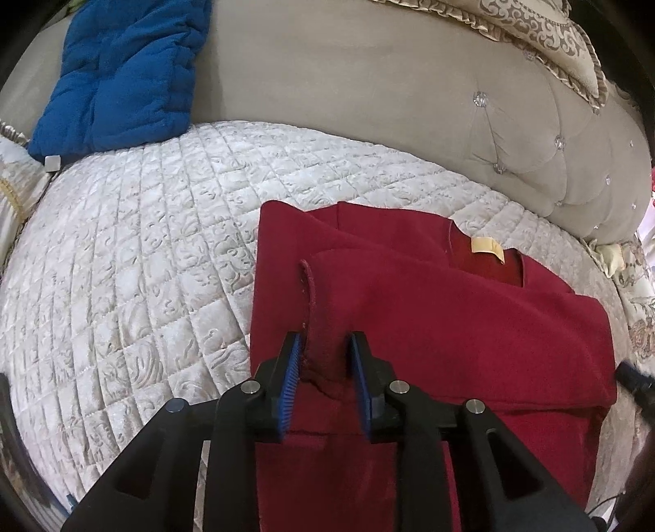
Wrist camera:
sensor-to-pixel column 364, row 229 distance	19.4 cm
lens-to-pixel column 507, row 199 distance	32.0 cm
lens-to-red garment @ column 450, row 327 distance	13.7 cm
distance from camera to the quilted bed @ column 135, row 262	17.0 cm
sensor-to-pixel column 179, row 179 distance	23.2 cm
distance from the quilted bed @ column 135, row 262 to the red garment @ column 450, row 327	24.5 cm
